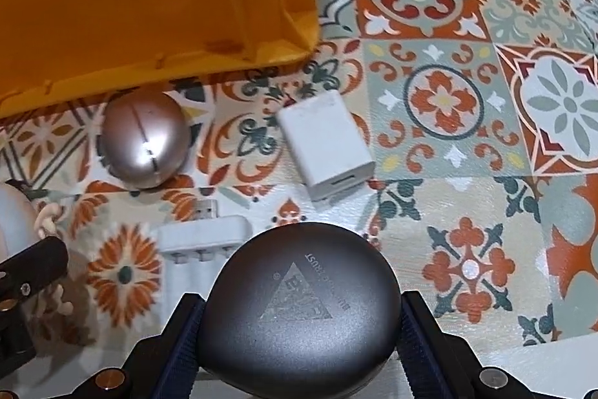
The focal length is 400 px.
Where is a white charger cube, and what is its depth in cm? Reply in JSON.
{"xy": [327, 146], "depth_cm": 19.3}
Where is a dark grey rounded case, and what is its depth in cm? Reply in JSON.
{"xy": [299, 321], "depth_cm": 9.7}
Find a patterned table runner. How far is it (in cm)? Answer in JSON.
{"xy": [573, 117], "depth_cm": 21.1}
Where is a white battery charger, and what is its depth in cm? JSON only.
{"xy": [201, 244], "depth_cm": 19.0}
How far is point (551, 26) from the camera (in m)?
0.24
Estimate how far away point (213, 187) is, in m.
0.22
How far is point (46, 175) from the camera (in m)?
0.23
